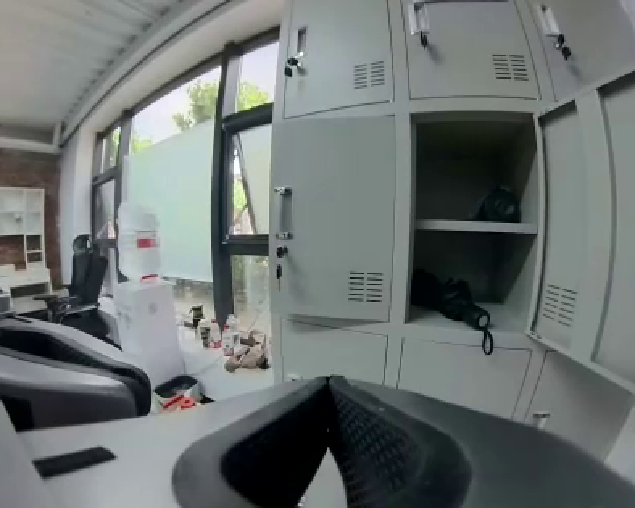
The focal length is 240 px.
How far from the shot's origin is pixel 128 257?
1.232 meters

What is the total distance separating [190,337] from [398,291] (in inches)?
63.65

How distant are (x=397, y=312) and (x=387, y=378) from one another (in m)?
0.152

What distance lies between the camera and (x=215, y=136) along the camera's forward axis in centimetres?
154.2

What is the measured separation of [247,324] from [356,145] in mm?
1464

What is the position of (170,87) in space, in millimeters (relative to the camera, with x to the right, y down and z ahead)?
(-1434, -1581, 1896)

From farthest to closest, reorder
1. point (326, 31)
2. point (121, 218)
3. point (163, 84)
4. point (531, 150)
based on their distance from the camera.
point (163, 84), point (121, 218), point (326, 31), point (531, 150)

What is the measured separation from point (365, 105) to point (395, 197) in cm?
20.8

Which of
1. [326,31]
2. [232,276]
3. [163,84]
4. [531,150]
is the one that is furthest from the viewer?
[163,84]

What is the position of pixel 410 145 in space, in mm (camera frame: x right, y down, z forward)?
(177, -210, 428)

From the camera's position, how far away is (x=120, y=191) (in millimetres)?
2291

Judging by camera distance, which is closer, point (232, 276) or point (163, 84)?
point (232, 276)

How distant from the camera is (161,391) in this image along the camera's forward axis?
4.050 feet

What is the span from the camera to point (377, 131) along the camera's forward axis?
1.453 feet

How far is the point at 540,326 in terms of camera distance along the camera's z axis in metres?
0.335

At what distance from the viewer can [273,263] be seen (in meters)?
0.519

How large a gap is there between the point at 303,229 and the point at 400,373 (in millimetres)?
363

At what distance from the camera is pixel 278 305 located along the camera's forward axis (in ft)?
1.710

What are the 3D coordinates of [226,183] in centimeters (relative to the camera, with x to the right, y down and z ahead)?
(-61.9, -47.8, 157.6)

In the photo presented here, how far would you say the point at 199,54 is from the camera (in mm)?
1579

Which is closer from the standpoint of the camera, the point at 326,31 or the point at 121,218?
the point at 326,31

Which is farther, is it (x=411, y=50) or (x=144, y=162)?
(x=144, y=162)

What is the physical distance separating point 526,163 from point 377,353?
1.796 feet
